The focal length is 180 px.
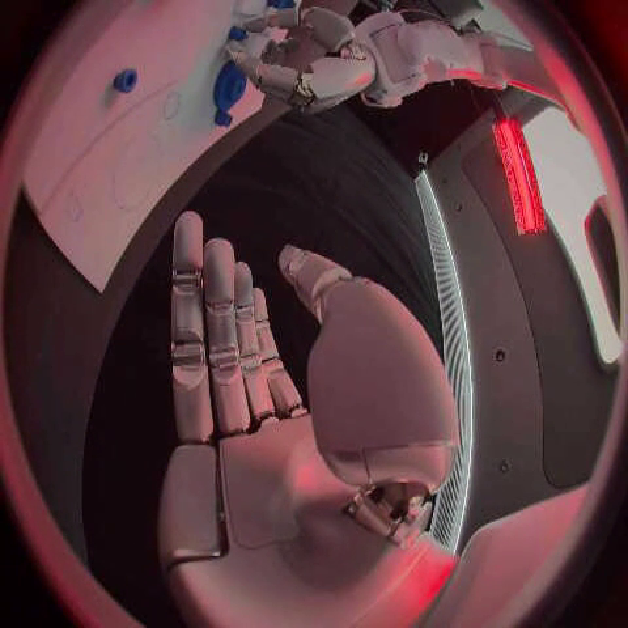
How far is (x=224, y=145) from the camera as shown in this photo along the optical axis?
0.789 feet

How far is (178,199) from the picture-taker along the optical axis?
196 millimetres

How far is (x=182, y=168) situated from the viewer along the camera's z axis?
16.5 centimetres

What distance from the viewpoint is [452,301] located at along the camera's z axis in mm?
1584

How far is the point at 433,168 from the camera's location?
213.2cm

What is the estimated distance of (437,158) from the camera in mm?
2078

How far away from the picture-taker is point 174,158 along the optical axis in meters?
0.140

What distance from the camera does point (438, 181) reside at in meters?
2.016

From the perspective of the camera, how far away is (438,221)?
1.937 metres
